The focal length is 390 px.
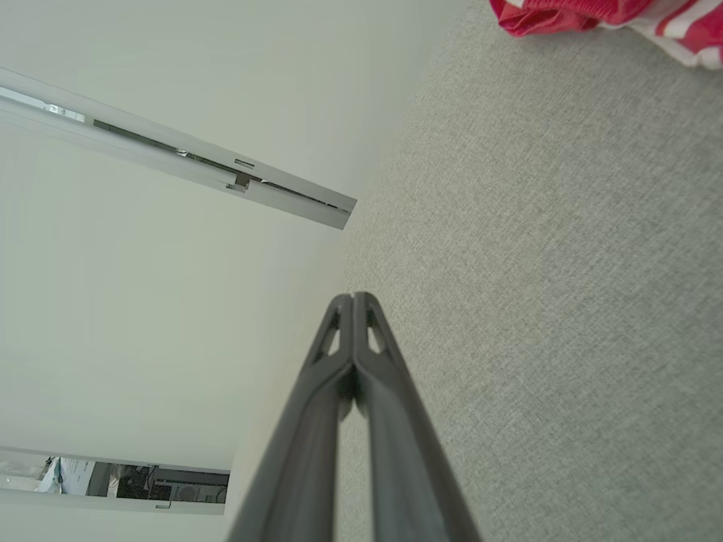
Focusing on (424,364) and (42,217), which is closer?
(424,364)

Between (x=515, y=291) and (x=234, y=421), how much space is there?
3.730ft

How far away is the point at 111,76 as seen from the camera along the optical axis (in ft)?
1.959

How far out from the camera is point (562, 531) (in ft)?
0.480

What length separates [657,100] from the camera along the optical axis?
0.155 metres

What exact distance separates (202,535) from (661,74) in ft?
4.142

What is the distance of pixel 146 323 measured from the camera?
0.886 m

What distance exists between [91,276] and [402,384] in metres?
0.929

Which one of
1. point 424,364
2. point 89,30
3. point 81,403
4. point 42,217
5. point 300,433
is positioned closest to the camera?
point 300,433

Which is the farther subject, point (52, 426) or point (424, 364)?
point (52, 426)

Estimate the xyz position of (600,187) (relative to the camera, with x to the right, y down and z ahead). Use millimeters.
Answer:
(100, -35, 167)

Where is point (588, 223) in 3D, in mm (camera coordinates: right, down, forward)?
(95, -20, 168)

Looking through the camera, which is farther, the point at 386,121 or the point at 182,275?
the point at 182,275

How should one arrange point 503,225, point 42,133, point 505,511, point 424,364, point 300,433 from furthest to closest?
point 42,133
point 424,364
point 503,225
point 505,511
point 300,433

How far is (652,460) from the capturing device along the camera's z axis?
5.03 inches

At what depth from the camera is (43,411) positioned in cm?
99.0

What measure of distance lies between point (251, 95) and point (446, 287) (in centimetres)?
57.1

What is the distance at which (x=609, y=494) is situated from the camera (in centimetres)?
13.6

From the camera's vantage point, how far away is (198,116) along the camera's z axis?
0.655 meters

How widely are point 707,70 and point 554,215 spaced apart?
7.4cm

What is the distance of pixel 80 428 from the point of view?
1.049m

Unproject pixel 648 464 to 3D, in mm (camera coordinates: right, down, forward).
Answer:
(94, 63, 129)

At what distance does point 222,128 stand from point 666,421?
28.05 inches
